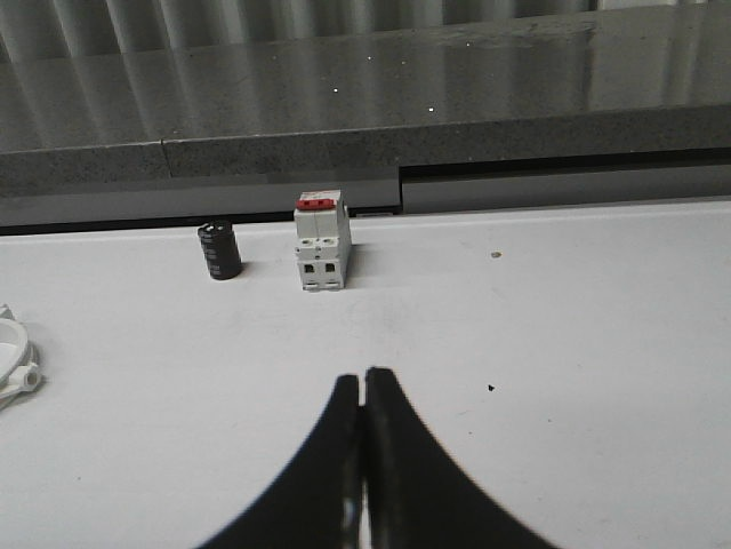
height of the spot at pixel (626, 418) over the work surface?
0.000 meters.
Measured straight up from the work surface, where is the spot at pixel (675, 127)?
0.079 meters.
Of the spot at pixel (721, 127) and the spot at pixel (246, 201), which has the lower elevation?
The spot at pixel (246, 201).
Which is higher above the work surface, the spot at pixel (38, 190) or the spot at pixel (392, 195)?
The spot at pixel (38, 190).
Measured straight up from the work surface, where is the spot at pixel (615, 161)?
0.038 meters.
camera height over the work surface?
0.258 meters.
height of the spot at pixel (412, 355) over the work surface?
0.000 meters.
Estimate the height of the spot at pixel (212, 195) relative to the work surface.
0.033 meters.
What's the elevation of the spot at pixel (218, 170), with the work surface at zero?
0.069 meters.
